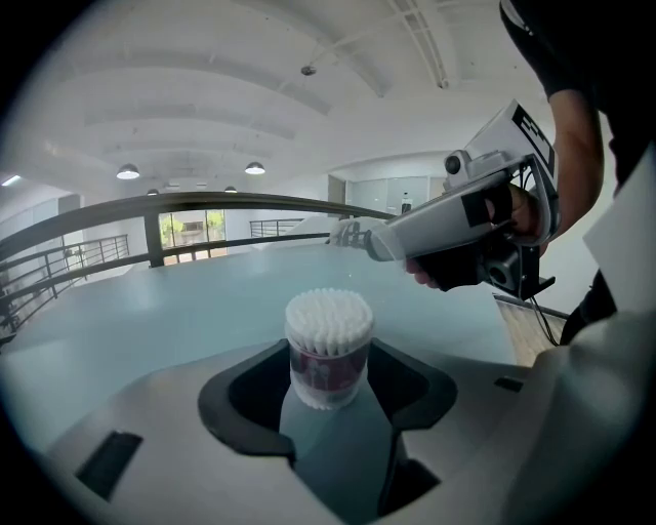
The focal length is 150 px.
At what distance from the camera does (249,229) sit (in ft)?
18.155

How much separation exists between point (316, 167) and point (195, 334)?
4400 millimetres

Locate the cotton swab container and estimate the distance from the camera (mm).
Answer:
[329,349], 71 mm

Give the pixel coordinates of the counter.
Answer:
(154,307)

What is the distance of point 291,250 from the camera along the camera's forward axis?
72.6cm

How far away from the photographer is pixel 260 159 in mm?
4471

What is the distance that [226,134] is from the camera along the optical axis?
9.937ft

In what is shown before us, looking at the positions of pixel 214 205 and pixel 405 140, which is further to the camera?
pixel 405 140

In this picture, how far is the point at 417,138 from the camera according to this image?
6.637 feet

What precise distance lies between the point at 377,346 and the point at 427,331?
0.496 feet

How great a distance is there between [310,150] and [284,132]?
3.266ft

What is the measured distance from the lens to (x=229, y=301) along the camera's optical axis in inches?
9.68

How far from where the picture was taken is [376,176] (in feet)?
14.129

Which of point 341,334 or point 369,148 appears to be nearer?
point 341,334

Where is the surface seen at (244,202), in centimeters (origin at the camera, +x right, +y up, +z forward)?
(-40.9, 29.7, 67.2)

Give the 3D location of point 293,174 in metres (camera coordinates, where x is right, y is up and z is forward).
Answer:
(-1.052, 2.682, 4.251)

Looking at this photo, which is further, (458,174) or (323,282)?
(323,282)

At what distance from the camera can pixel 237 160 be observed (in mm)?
4112

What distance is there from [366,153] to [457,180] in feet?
11.400
